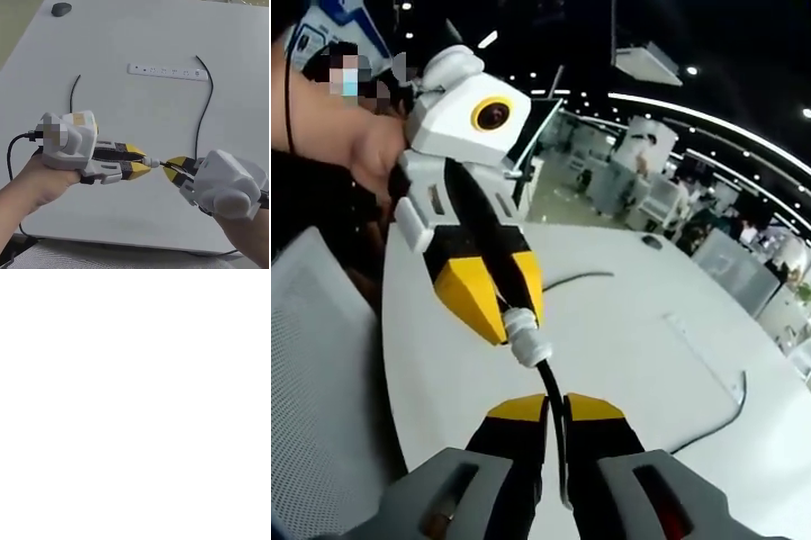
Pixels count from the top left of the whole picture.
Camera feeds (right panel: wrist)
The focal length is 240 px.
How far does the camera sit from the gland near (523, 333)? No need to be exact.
Around 12 cm.

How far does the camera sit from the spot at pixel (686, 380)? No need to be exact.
Around 36 cm.

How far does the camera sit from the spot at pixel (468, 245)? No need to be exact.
Around 12 cm.

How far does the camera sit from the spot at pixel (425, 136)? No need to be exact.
Around 11 cm.

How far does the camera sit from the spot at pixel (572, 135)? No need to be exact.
Around 472 cm.

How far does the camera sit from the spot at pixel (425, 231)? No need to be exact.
Around 11 cm.

